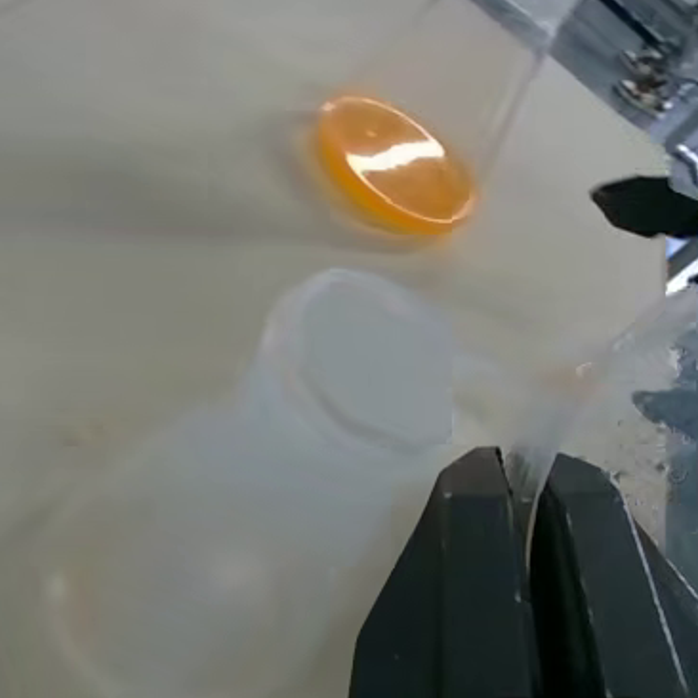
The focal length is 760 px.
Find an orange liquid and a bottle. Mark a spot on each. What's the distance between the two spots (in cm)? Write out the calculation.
Orange liquid: pixel (403, 180), depth ≈ 38.6 cm
Bottle: pixel (410, 132), depth ≈ 41.0 cm
Difference in the image plane ≈ 3.4 cm
Depth difference = 41.0 − 38.6 = 2.4 cm
Distance = √(difference in the image plane² + depth difference²) = √(3.4² + 2.4²) = 4.2 cm
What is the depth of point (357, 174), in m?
0.371
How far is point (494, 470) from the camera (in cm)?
8.4
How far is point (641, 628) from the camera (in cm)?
6.3
